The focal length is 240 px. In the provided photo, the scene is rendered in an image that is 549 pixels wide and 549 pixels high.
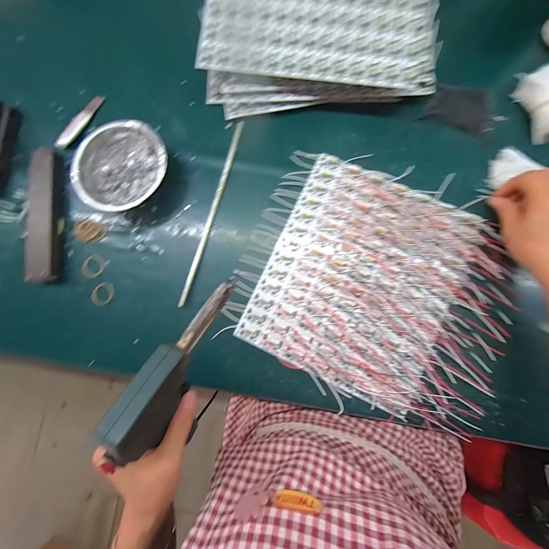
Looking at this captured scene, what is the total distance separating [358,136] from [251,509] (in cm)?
45.8

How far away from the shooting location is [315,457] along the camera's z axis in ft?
0.825

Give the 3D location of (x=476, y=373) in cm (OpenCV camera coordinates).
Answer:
(25.8, 12.7, 30.2)

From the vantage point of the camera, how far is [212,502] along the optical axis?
8.98 inches

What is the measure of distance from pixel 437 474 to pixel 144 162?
618 mm

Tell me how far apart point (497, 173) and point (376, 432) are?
39.8 centimetres

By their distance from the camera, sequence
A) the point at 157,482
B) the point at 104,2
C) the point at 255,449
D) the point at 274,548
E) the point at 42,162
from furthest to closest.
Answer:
the point at 104,2 > the point at 42,162 > the point at 255,449 > the point at 157,482 > the point at 274,548

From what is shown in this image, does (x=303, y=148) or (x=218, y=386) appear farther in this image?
(x=303, y=148)

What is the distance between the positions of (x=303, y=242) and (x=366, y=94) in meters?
0.226

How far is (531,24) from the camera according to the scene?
1.151 ft

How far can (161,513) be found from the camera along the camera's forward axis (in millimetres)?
224

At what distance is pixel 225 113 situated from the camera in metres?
0.350

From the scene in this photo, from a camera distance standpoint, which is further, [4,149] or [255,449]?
[4,149]

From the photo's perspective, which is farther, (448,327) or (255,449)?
(448,327)

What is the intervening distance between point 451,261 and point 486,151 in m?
0.170

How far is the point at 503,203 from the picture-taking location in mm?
307

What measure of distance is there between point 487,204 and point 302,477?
41.0cm

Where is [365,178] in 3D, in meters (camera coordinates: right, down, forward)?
(0.130, -0.138, 0.338)

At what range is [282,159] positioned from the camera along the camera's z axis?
14.09 inches

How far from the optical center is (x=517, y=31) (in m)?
0.362

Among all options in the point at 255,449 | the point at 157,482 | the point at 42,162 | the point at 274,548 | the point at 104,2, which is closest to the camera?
the point at 274,548

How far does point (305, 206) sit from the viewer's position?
34.0 centimetres

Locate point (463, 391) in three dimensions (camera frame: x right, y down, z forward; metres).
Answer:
(0.242, 0.150, 0.300)
